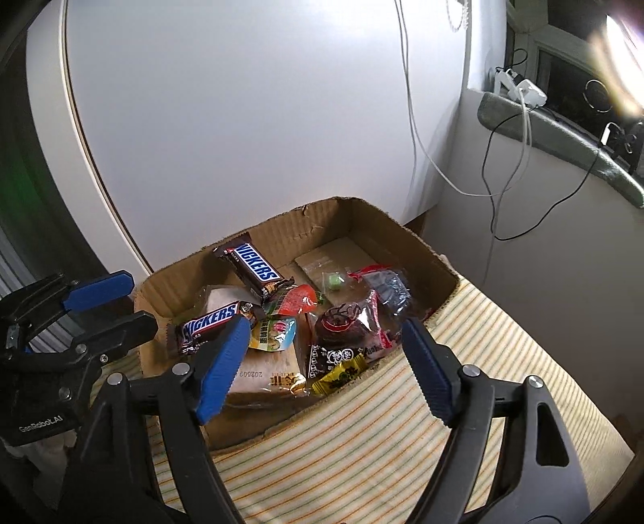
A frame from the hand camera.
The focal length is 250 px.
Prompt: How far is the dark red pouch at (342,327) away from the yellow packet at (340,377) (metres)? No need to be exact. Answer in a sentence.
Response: The direct distance between the dark red pouch at (342,327) and the yellow packet at (340,377) works out to 0.04 metres.

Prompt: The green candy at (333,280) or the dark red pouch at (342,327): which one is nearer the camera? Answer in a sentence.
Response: Checking the green candy at (333,280) against the dark red pouch at (342,327), the one with less depth is the dark red pouch.

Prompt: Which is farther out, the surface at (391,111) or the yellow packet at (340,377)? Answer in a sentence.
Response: Seen from the camera, of the surface at (391,111) and the yellow packet at (340,377) the further one is the surface at (391,111).

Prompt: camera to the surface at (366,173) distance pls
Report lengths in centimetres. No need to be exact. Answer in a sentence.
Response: Measured from the camera, the surface at (366,173) is 36 centimetres away.

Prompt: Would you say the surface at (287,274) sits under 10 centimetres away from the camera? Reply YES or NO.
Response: NO.

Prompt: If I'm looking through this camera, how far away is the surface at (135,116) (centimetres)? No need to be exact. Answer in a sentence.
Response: The range from the camera to the surface at (135,116) is 14 centimetres.

